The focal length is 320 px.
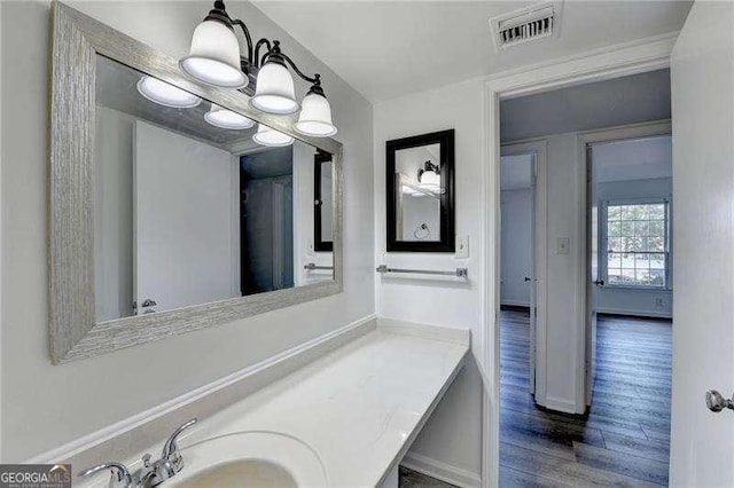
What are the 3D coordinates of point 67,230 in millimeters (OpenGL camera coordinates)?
(-637, 28, -687)

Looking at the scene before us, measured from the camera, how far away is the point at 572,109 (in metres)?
2.05

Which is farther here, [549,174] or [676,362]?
[549,174]

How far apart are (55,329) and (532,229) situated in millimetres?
2879

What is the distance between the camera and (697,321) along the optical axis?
102 centimetres

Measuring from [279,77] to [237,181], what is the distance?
1.25ft

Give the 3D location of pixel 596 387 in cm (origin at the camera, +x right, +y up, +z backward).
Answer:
(202, -126, -283)

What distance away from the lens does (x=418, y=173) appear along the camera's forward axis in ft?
6.00

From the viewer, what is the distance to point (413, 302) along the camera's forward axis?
1.86 metres

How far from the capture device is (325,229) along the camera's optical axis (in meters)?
1.57

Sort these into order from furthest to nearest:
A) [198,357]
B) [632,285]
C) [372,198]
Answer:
[632,285] > [372,198] > [198,357]

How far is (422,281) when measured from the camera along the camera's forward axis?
1827 millimetres

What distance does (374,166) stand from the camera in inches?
76.4

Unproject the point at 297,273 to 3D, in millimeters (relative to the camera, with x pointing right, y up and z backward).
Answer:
(-299, -126, -1395)

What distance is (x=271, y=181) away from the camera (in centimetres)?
128

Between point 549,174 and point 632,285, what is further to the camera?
point 632,285

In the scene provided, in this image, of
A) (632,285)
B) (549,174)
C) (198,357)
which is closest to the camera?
(198,357)

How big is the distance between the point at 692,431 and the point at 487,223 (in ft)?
3.38

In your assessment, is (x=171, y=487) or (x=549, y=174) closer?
(x=171, y=487)

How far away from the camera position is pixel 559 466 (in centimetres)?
186

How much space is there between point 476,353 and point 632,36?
5.08ft

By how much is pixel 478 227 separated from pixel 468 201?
0.15 m

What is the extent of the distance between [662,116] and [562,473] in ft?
7.61
